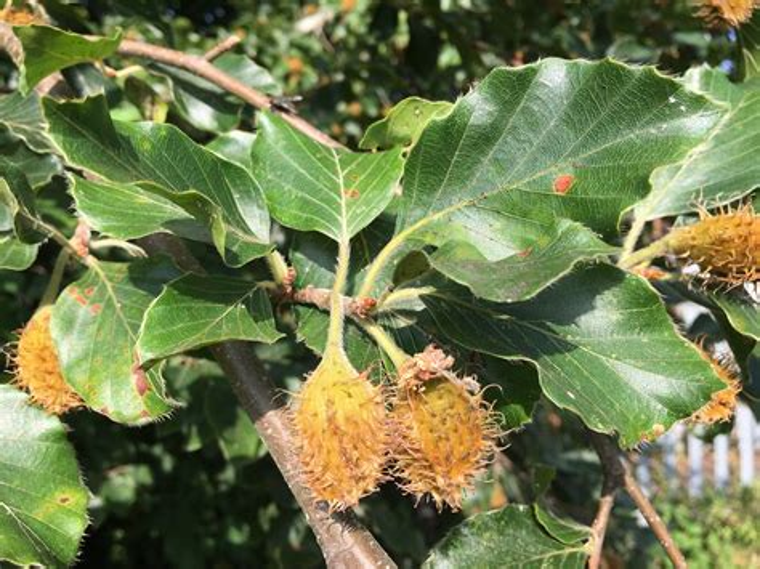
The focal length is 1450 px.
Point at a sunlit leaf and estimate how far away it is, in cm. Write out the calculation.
Position in the image: (587, 348)
Endpoints: (420, 290), (715, 390)
Size in pixels = √((715 − 420)² + (390 − 290)²) = 311 px
True size ≈ 5.2 cm
Distance = focal length × true size ÷ size in pixels = 1450 × 5.2 ÷ 311 = 24.2 cm
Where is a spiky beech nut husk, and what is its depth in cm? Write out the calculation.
Position in the image: (440, 430)
Endpoints: (430, 347), (452, 508)
Size in pixels = √((452 − 430)² + (508 − 347)²) = 162 px
True size ≈ 2.5 cm
Distance = focal length × true size ÷ size in pixels = 1450 × 2.5 ÷ 162 = 22.4 cm
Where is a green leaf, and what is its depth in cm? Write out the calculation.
Position in the image: (542, 169)
Endpoints: (379, 262), (683, 88)
Size in pixels = √((683 − 379)² + (262 − 88)²) = 350 px
True size ≈ 5.9 cm
Distance = focal length × true size ÷ size in pixels = 1450 × 5.9 ÷ 350 = 24.4 cm
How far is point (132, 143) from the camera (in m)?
0.244
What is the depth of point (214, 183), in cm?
24.6
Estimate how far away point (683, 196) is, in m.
0.286
